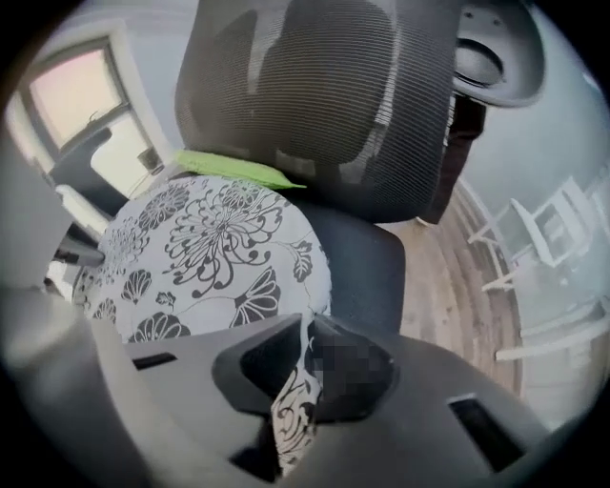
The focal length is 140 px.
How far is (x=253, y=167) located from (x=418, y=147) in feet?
0.801

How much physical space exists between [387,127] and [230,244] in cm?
20.3

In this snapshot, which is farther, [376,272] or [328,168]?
[328,168]

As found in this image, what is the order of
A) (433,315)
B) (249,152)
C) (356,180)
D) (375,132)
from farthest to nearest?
1. (433,315)
2. (249,152)
3. (356,180)
4. (375,132)

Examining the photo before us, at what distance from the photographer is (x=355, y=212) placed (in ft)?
0.698

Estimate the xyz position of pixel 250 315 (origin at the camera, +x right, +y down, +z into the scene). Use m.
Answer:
(-0.049, 0.061, 0.112)

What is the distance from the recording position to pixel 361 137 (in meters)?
0.133

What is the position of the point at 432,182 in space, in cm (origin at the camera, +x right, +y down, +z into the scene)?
(14.0, -7.0, 12.4)

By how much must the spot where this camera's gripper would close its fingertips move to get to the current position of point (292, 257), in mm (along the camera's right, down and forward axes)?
(-7, -41, 24)

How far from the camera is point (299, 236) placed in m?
0.137

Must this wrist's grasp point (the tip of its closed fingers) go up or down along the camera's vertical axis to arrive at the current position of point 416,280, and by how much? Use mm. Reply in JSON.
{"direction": "down", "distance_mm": 121}

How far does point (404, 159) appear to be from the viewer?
0.124 metres

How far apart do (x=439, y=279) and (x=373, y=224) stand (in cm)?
73.9

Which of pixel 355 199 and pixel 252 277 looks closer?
pixel 252 277

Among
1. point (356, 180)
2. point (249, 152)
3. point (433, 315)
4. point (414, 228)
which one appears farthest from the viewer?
point (414, 228)

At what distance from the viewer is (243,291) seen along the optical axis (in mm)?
120

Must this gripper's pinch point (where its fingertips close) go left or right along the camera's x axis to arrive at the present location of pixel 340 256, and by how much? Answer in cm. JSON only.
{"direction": "right", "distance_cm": 4.3}

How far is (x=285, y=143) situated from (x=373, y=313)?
0.768 ft

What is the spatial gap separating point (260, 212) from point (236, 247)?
46 mm

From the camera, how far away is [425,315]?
0.499 m

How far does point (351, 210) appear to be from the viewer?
0.701 ft

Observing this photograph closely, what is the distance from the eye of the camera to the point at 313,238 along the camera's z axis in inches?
5.33

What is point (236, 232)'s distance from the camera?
0.145 m

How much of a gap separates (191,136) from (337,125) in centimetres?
30.2

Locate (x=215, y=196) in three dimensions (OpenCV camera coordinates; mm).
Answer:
(-120, -63, 166)

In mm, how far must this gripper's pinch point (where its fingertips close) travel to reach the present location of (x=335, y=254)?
72
